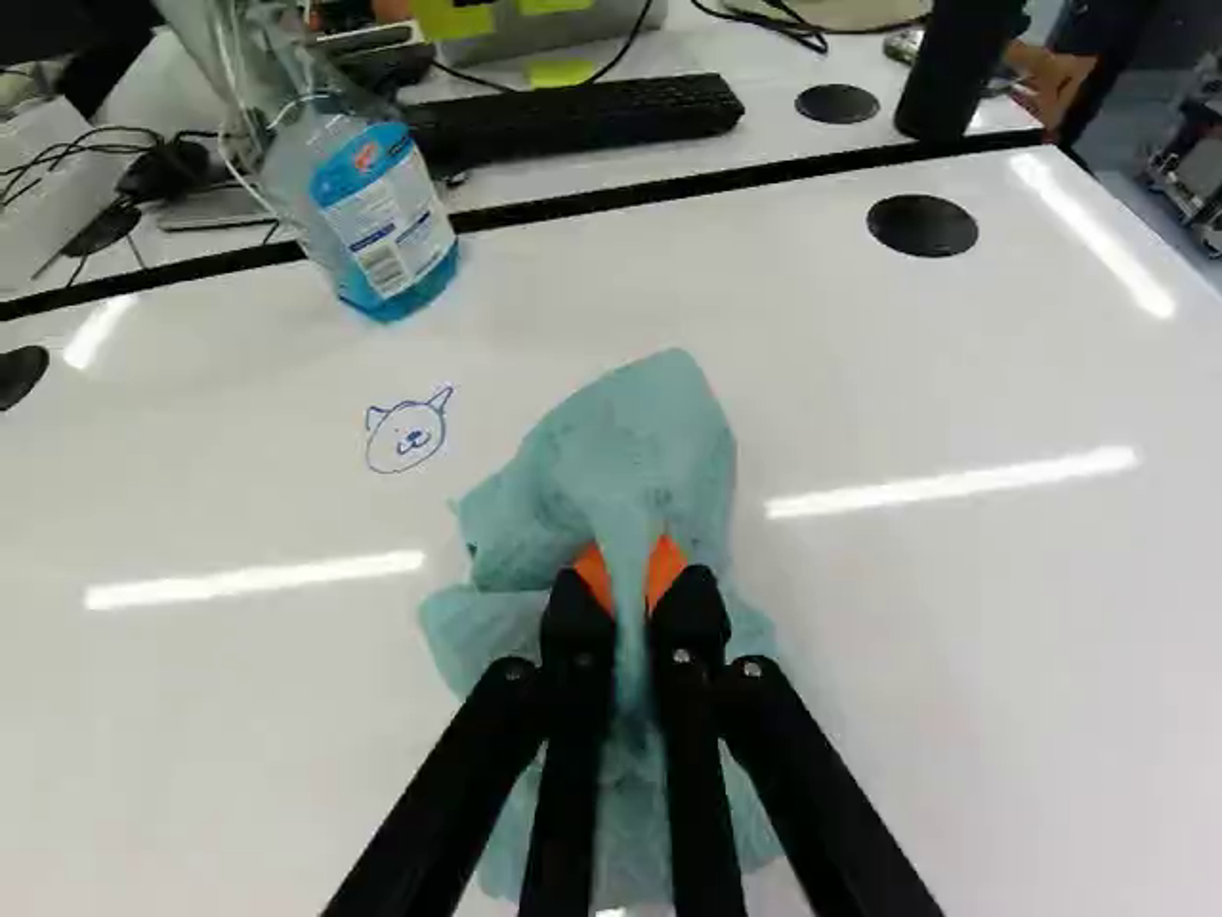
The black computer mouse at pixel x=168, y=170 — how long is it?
0.097 m
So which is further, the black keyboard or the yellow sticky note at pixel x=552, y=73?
the yellow sticky note
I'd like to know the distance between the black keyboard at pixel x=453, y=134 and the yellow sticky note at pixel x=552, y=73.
0.216 m
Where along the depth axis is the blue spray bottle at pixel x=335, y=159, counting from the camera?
0.289 m
